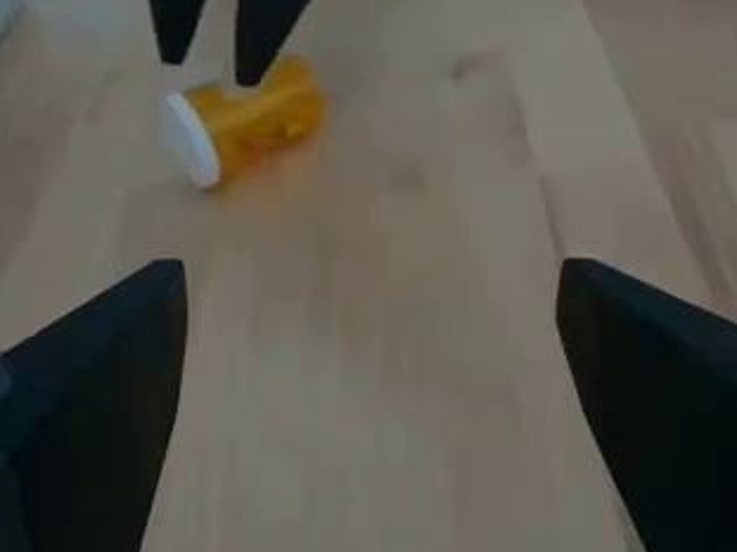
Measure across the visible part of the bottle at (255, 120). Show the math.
Physical size ≈ 7.6 cm
Edges: (171, 149), (324, 97)
Size in pixels = √((324 - 171)² + (149 - 97)²) = 162 px
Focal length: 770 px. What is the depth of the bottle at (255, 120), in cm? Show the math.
Distance = focal length · physical size / size in pixels = 770 · 7.6 / 162 = 36.1 cm
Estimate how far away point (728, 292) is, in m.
0.263
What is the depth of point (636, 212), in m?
0.298
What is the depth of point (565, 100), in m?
0.356
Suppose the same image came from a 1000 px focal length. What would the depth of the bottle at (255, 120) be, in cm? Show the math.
Distance = focal length · physical size / size in pixels = 1000 · 7.6 / 162 = 46.9 cm
